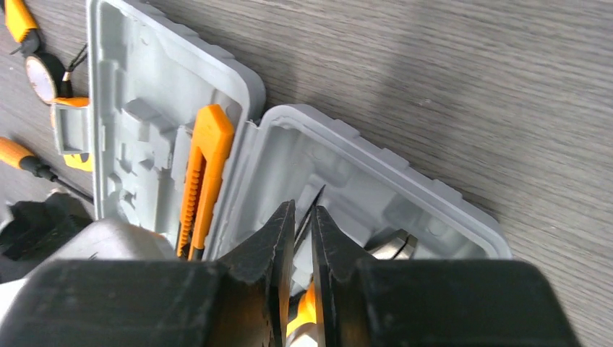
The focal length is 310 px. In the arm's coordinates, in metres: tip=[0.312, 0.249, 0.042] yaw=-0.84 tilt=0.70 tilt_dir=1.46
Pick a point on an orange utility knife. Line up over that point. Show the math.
Orange utility knife: at (213, 129)
Where the gripper would land: (319, 195)
Offset right in the image: about -0.056 m
Offset up in the image: about 0.032 m
Image right, in the arm's axes = (cos(yaw), sin(yaw)) = (cos(-0.84), sin(-0.84)) = (0.667, -0.745)
Image up, in the arm's axes = (-sin(yaw), cos(yaw)) = (0.745, 0.667)
Move = offset right * image right + offset up * image up = -0.056 * (0.667, -0.745) + 0.032 * (0.745, 0.667) = (-0.014, 0.063) m
New position = tip + move = (0.312, 0.249) + (-0.014, 0.063) = (0.298, 0.312) m
Distance to move = sqrt((-0.014)^2 + 0.063^2) = 0.065 m
Lined up before the move (within 0.02 m)? 0.065 >= 0.02, so no
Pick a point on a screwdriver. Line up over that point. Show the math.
Screwdriver: at (18, 157)
Where the gripper would land: (319, 195)
Offset right in the image: about -0.360 m
Offset up in the image: about -0.039 m (measured parallel to the ground, though from here the point appears above the landing spot)
Image right, in the arm's axes = (cos(yaw), sin(yaw)) = (cos(-0.84), sin(-0.84)) = (0.667, -0.745)
Image up, in the arm's axes = (-sin(yaw), cos(yaw)) = (0.745, 0.667)
Move = offset right * image right + offset up * image up = -0.360 * (0.667, -0.745) + (-0.039) * (0.745, 0.667) = (-0.269, 0.242) m
New position = tip + move = (0.312, 0.249) + (-0.269, 0.242) = (0.043, 0.491) m
Distance to move = sqrt((-0.269)^2 + 0.242^2) = 0.362 m
Lined up before the move (within 0.02 m)? 0.362 >= 0.02, so no
